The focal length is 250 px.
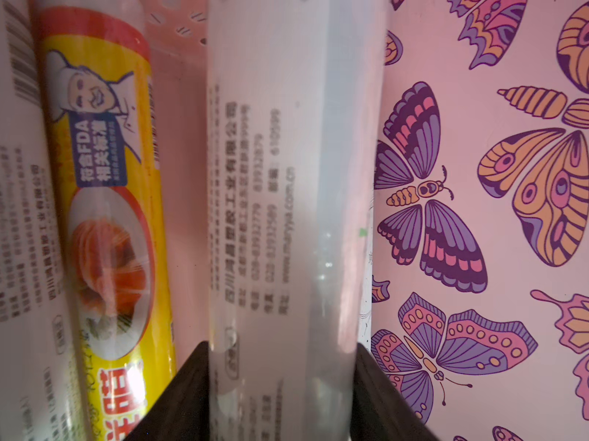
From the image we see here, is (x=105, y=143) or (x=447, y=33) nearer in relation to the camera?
(x=105, y=143)

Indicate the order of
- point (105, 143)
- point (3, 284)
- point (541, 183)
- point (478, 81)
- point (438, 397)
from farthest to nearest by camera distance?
point (438, 397) > point (478, 81) > point (541, 183) > point (105, 143) > point (3, 284)

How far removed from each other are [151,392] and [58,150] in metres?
0.111

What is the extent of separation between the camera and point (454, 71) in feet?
1.241

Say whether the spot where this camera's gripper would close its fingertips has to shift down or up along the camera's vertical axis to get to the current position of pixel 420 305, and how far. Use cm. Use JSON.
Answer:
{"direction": "down", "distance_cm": 8.7}

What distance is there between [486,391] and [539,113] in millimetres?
379

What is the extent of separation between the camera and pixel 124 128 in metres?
0.104

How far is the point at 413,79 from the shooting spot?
41.1 centimetres

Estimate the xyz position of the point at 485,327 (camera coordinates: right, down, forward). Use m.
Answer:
(0.283, 0.149, 0.389)

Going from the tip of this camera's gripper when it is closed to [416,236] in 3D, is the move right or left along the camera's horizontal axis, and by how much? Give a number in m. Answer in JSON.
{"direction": "right", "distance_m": 0.209}

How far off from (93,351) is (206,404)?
0.067 metres

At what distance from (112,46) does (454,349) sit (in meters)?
0.529

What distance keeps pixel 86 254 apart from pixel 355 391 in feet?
0.379

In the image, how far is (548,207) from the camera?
33.8cm

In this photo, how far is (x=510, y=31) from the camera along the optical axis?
1.113 feet

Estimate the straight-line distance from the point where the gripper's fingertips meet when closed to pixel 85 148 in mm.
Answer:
112

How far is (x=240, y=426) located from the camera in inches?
2.52

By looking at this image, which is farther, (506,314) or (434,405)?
(434,405)

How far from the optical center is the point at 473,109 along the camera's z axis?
0.370 meters

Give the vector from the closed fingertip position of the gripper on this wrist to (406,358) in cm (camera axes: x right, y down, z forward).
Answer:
(20.5, 18.4, 36.6)

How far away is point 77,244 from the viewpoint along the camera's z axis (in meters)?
0.100

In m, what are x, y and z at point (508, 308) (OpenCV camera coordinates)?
(0.302, 0.117, 0.371)

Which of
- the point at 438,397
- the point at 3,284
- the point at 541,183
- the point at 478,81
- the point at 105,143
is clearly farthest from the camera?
the point at 438,397

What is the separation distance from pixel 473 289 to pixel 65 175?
48.3 centimetres

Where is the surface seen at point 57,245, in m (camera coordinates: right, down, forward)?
(-0.090, 0.009, 0.089)

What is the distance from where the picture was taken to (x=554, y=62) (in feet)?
1.050

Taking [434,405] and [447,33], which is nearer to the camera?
[447,33]
